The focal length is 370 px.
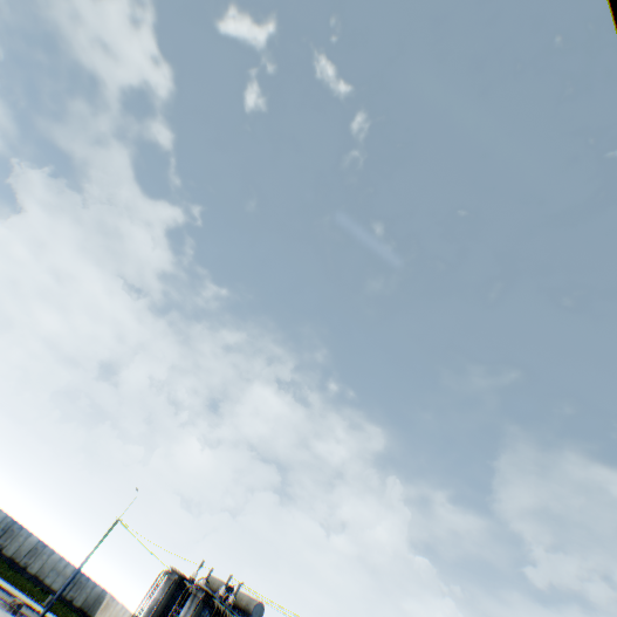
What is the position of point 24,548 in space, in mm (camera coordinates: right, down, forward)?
(-33382, 27731, 43062)

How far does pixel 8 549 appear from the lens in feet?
138

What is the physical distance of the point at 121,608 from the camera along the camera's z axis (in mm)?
45299

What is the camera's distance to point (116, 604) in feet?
151

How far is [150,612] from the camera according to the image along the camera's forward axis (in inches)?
675

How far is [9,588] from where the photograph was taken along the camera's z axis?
106ft

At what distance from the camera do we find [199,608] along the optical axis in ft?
53.2

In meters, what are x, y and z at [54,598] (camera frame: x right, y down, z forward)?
(-17.38, 19.56, 25.28)

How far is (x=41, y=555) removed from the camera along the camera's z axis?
4414 cm

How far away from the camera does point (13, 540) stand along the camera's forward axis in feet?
139

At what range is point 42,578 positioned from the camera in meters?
43.9
